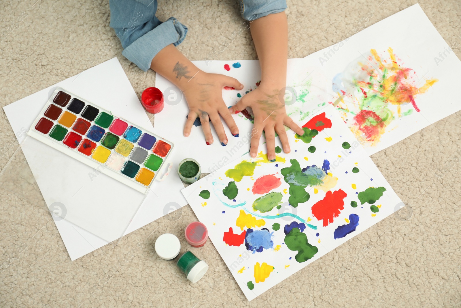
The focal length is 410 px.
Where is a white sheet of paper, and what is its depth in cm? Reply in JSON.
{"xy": [276, 190], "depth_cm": 68.2}
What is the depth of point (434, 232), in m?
0.694
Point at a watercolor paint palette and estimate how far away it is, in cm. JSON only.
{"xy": [102, 140], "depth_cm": 68.9}
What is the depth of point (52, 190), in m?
0.674
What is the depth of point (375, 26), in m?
0.763
